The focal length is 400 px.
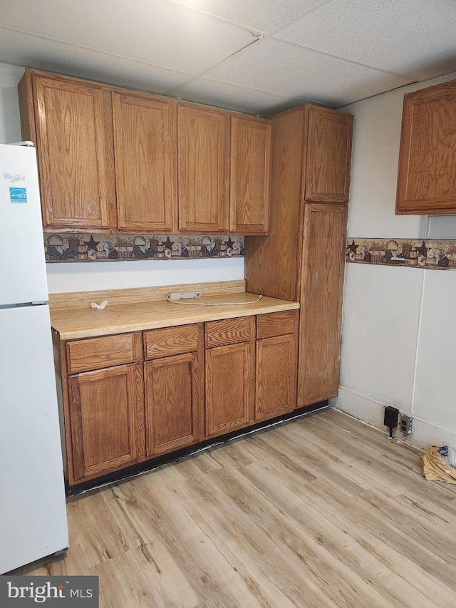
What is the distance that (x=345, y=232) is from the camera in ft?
9.84

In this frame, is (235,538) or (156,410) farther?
(156,410)

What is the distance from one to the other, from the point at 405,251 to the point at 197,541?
2084 mm

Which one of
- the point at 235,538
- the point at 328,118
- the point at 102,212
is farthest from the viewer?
the point at 328,118

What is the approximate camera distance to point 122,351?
2180mm

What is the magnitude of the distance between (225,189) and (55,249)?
116 cm

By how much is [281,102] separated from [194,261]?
127 cm

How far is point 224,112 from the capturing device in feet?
8.68

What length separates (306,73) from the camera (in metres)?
2.30

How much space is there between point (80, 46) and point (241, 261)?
5.98 feet

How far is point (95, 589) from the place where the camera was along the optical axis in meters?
1.60

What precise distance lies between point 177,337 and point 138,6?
1578 mm

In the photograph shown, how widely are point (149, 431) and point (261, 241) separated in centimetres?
161

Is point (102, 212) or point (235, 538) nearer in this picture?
point (235, 538)

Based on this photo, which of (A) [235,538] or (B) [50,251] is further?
(B) [50,251]

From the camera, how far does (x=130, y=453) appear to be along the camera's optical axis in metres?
2.28

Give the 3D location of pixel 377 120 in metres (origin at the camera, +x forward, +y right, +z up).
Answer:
(2.73, 1.01, 1.24)

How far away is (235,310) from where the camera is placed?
2.58m

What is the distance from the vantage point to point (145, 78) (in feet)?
7.83

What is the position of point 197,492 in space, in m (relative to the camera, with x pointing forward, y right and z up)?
(2.21, -0.17, -1.04)

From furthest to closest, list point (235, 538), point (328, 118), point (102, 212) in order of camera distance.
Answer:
1. point (328, 118)
2. point (102, 212)
3. point (235, 538)

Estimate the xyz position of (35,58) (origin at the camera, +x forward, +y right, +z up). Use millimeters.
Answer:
(2109, -1008, 1287)

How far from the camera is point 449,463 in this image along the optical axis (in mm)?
2428
